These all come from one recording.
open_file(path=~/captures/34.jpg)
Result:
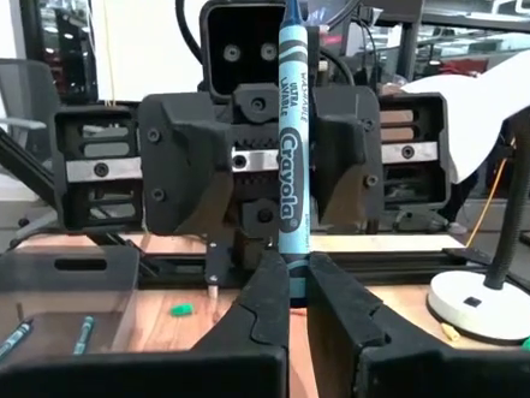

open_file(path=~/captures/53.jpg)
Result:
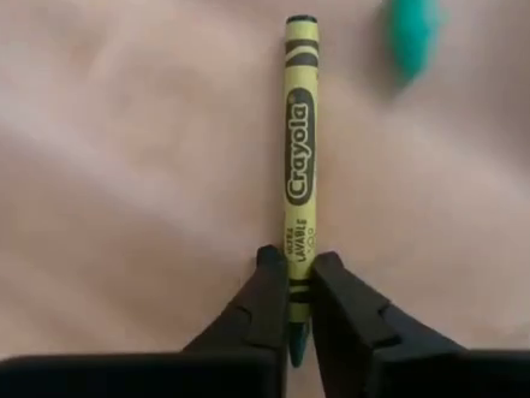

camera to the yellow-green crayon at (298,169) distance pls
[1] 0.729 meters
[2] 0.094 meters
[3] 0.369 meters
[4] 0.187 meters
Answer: 2
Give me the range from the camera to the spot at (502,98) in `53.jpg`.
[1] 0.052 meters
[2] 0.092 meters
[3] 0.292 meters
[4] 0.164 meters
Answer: 2
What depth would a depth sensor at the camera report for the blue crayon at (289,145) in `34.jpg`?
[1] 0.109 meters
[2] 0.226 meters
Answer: 1
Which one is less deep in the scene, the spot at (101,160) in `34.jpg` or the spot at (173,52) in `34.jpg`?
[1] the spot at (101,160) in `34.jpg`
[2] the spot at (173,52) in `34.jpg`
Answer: 1
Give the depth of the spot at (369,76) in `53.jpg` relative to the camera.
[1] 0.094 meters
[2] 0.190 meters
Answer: 1
